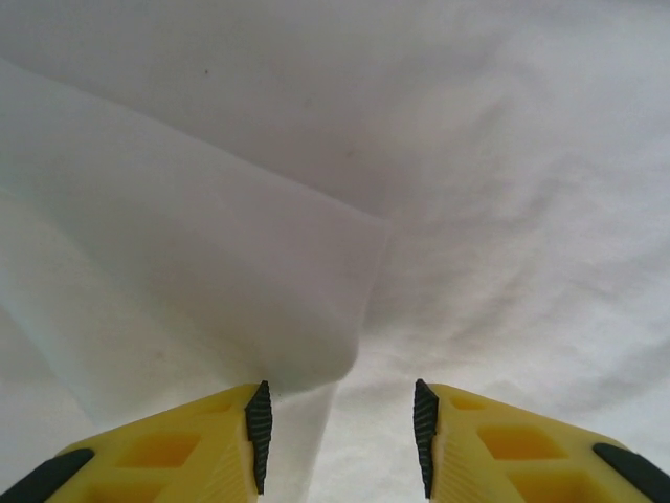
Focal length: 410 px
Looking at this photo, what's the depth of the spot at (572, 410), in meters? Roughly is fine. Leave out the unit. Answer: 0.13
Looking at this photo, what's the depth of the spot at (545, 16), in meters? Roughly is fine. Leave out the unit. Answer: 0.10
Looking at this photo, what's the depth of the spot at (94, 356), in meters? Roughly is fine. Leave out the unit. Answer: 0.10
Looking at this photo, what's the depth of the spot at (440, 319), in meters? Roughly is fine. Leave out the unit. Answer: 0.12
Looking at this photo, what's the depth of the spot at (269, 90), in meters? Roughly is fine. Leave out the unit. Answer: 0.09
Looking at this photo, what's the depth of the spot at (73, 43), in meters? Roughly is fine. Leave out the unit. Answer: 0.09
